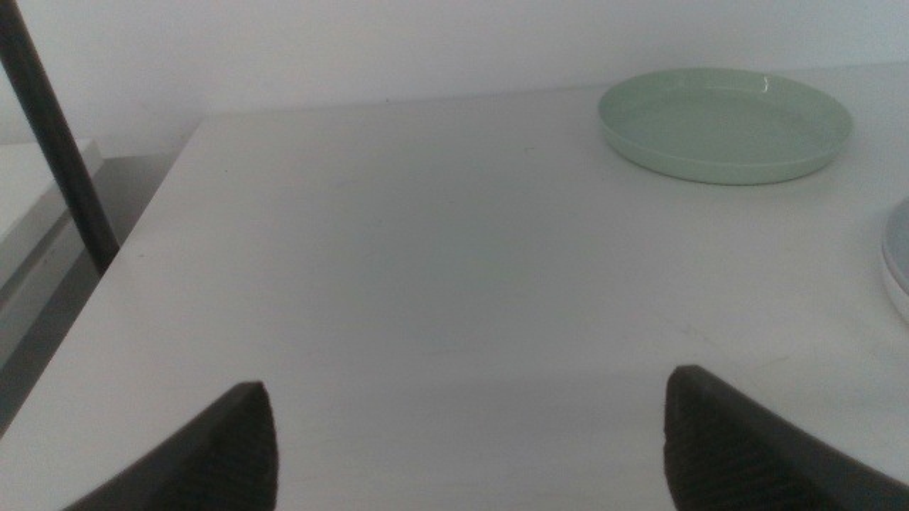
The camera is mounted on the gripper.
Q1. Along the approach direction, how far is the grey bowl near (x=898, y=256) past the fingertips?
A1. 10 inches ahead.

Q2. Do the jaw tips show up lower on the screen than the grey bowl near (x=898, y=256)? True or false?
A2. True.

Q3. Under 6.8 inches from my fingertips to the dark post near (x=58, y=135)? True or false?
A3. false

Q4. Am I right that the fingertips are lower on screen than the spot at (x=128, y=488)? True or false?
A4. False.

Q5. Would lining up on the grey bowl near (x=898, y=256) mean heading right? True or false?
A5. true

